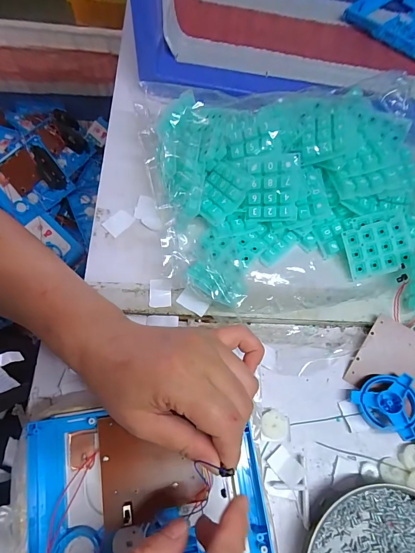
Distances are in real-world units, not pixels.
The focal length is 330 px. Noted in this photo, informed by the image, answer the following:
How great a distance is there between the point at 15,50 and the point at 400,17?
2.942 ft

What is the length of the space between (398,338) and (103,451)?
0.910ft

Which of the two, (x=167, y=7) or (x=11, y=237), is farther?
(x=167, y=7)

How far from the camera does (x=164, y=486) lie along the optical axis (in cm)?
22.2

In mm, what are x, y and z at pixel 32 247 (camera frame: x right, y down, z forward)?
(-139, -22, 262)

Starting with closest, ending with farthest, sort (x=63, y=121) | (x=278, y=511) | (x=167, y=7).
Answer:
(x=278, y=511) → (x=167, y=7) → (x=63, y=121)

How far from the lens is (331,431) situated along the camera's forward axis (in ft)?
0.929

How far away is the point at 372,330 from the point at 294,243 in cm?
11.4

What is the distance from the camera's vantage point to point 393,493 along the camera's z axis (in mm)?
258

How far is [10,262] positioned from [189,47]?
354 millimetres

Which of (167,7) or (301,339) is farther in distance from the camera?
(167,7)

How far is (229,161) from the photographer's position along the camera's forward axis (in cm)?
33.7

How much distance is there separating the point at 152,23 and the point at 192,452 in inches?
16.95

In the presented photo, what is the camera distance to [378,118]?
14.25 inches

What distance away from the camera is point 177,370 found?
179 mm

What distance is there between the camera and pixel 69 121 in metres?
0.930

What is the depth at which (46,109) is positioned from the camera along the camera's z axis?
994mm

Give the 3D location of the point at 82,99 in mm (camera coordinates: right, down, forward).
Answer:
(-361, -504, 993)

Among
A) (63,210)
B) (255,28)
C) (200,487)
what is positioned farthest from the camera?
(63,210)

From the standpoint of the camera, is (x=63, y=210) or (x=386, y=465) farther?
(x=63, y=210)

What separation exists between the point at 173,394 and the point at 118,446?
9.5 centimetres

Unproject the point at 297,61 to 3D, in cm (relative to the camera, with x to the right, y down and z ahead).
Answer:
(11.2, -26.4, 43.6)

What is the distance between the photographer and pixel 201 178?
322 millimetres
